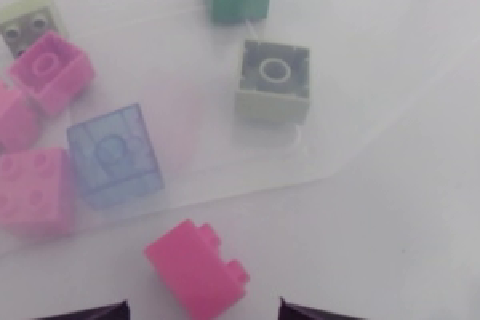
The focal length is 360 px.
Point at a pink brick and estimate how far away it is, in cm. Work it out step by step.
Location: (197, 272)
Edge pixels: (170, 230), (227, 308)
Size in the image = √((227 − 170)² + (308 − 230)²) = 97 px
Physical size ≈ 3.0 cm
Distance from the camera = focal length × physical size / size in the image = 360 × 3.0 / 97 = 11.1 cm
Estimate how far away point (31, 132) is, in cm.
15.0
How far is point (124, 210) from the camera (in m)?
0.152
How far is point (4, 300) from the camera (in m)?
0.142
